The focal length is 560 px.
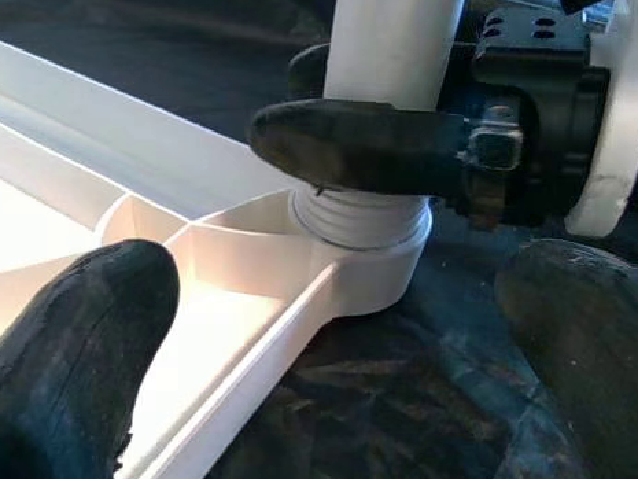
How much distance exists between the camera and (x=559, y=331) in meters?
0.09

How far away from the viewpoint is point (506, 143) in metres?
0.15

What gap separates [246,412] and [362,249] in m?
0.07

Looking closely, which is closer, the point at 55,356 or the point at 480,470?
the point at 55,356

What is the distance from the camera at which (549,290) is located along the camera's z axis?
8.9 centimetres

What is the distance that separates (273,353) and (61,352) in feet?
0.37

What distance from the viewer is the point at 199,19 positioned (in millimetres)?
397

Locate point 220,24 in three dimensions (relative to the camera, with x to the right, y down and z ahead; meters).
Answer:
(-0.070, -0.152, 0.395)

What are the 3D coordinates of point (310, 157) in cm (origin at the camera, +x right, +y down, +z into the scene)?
(-0.3, -2.5, 17.4)

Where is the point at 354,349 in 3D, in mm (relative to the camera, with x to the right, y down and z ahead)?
(13, 41, 212)

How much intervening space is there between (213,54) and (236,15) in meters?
0.04

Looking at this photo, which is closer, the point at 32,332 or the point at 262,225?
the point at 32,332

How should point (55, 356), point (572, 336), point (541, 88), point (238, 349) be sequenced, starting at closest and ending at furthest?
point (55, 356)
point (572, 336)
point (541, 88)
point (238, 349)

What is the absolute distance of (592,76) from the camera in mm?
149

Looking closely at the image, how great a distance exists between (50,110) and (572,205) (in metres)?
0.24

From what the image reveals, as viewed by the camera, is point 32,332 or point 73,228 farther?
point 73,228

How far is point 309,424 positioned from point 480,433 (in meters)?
0.06

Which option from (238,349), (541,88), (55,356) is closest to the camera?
(55,356)

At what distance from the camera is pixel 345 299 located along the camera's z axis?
0.21 meters

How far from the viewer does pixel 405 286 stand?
0.23 metres

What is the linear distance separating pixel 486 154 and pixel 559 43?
0.119ft

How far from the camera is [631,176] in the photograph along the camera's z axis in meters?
0.15

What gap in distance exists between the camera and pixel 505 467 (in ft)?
0.59
